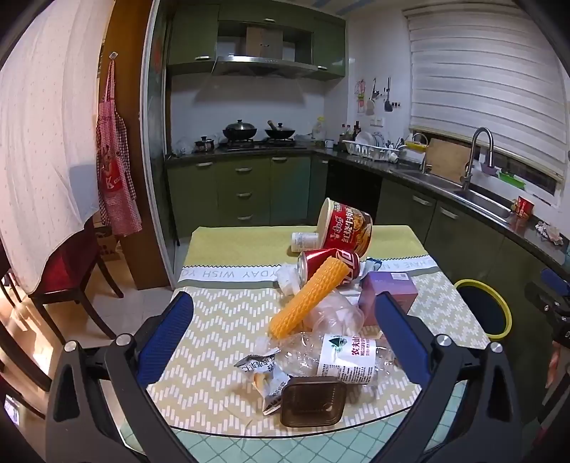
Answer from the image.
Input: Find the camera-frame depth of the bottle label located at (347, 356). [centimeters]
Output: ~21.9 cm
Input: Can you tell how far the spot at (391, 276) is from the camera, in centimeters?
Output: ~31.3 cm
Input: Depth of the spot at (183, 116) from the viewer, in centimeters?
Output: ~177.8 cm
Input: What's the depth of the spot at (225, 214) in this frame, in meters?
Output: ~1.862 m
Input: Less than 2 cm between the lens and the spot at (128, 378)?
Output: no
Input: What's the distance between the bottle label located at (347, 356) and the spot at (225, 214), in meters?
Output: ~1.768 m
